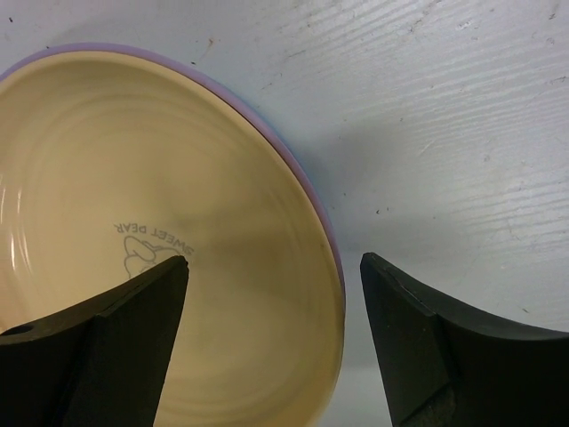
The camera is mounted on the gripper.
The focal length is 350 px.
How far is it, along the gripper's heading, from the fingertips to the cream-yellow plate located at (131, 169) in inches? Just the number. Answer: 1.5
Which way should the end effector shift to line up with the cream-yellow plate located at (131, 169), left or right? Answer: left
